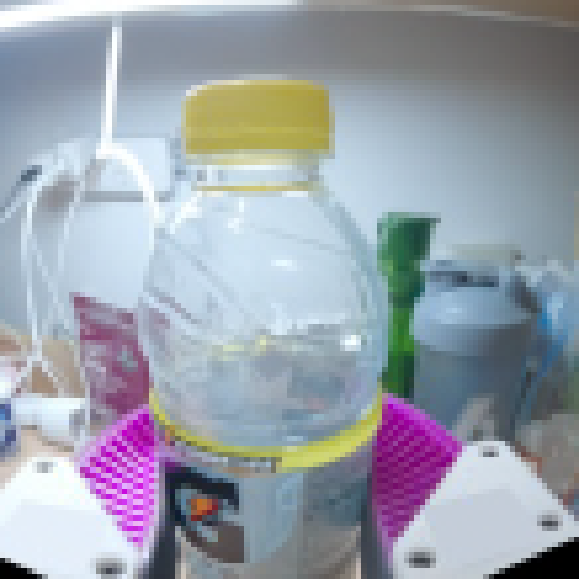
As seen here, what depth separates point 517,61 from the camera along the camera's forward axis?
0.52 metres

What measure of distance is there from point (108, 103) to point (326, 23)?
32.2 cm

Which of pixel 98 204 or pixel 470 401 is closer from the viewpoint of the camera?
pixel 470 401

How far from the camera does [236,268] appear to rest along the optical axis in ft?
0.27

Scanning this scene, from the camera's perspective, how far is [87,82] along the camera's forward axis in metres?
0.54

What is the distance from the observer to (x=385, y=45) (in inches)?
20.71

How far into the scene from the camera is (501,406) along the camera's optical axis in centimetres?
30.6

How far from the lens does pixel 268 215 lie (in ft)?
0.28

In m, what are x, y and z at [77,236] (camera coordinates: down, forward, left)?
(-0.066, 0.603, 0.298)

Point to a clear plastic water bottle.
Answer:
(262, 331)

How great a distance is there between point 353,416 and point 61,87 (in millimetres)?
634

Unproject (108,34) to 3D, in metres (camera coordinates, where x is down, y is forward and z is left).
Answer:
(-0.337, 0.525, 0.246)

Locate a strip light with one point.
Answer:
[124,7]

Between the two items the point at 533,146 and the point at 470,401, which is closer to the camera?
the point at 470,401

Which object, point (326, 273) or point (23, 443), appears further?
point (23, 443)

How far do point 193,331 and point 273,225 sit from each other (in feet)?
0.08

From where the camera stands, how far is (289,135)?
0.271 feet

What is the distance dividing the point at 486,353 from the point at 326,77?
16.11 inches

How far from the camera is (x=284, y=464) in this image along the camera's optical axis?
3.48 inches
